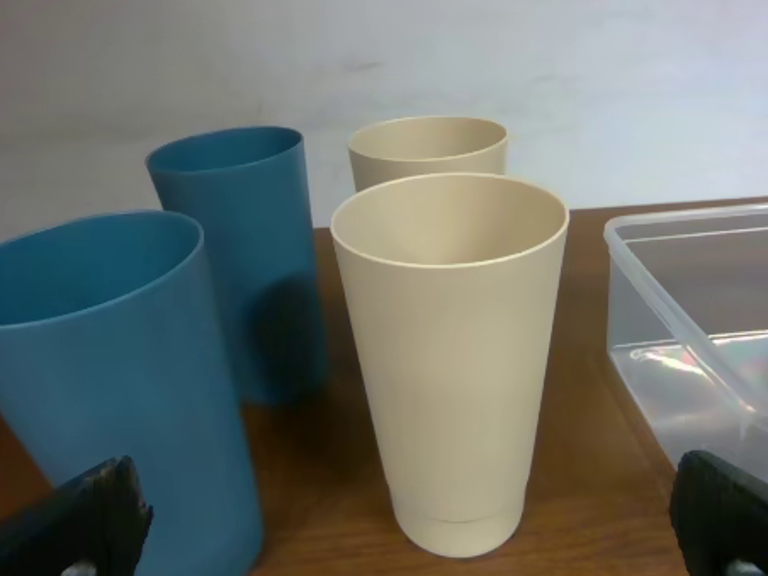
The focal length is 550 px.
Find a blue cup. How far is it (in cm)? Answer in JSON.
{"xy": [230, 174], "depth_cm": 28.2}
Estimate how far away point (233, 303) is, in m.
0.325
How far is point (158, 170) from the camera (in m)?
0.290
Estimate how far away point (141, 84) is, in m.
0.549
